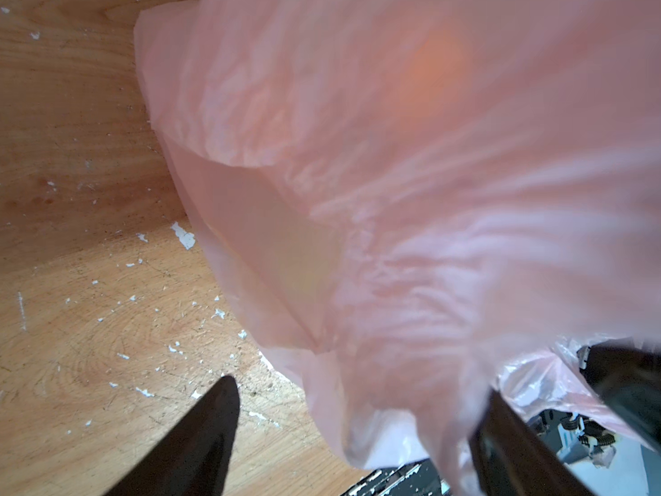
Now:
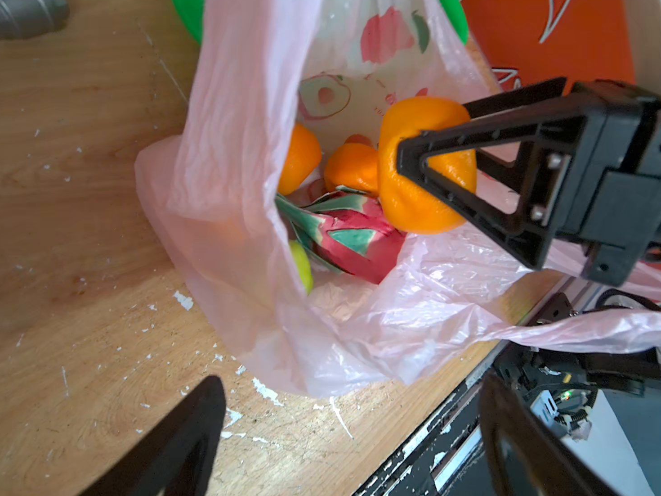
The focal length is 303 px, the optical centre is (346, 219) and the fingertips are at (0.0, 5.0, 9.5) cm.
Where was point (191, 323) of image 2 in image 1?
[190, 266]
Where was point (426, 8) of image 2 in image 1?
out of view
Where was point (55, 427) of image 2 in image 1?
[7, 365]
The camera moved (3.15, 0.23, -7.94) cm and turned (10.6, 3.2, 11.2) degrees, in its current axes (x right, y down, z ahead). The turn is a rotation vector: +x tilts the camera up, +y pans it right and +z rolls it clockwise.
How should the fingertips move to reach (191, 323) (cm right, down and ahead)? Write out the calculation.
Same point in image 1: (190, 266)
Lens distortion: small, but non-square pixels can throw off triangulation
Depth by eye ≈ 27.6 cm
Right of the camera ≈ -14.2 cm
Down from the camera ≈ 8.9 cm
From the fingertips = (right, down, depth) - fingertips = (-14.2, 8.9, 27.6) - (0.0, 5.0, 9.5) = (-14.2, 3.9, 18.1) cm
Between the fingers? no
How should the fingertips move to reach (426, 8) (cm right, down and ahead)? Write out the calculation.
Same point in image 1: out of view, so can't triangulate
Depth by eye ≈ 19.4 cm
Right of the camera ≈ 5.1 cm
Down from the camera ≈ -12.7 cm
From the fingertips = (right, down, depth) - fingertips = (5.1, -12.7, 19.4) - (0.0, 5.0, 9.5) = (5.1, -17.7, 9.9) cm
Between the fingers? no
